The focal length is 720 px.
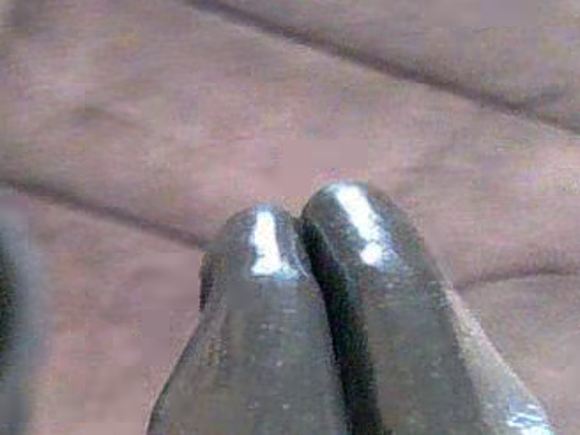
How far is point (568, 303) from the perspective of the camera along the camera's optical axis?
90.4cm

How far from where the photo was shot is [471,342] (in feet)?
0.22

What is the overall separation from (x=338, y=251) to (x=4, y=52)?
36.99 inches

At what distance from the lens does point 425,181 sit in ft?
2.99

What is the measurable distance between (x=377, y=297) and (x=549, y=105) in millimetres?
930

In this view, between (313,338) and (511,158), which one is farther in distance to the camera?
(511,158)

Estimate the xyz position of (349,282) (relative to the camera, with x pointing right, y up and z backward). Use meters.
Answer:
(0.006, -0.006, -0.073)

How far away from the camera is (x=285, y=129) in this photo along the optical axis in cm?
89.7

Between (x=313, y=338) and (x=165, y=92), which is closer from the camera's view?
(x=313, y=338)

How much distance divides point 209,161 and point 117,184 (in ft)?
0.40

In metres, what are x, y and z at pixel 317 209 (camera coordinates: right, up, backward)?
(0.003, 0.001, -0.089)

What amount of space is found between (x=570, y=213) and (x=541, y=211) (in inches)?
1.36

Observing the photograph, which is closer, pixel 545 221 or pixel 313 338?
pixel 313 338

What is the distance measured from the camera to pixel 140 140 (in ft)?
2.94

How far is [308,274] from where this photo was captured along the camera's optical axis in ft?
0.25

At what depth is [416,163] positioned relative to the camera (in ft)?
2.99

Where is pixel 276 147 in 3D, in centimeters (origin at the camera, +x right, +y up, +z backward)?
(-1.8, 8.5, -89.5)

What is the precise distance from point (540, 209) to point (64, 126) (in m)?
0.60

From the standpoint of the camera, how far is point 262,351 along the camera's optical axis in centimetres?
6.2

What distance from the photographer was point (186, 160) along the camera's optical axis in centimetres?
89.3
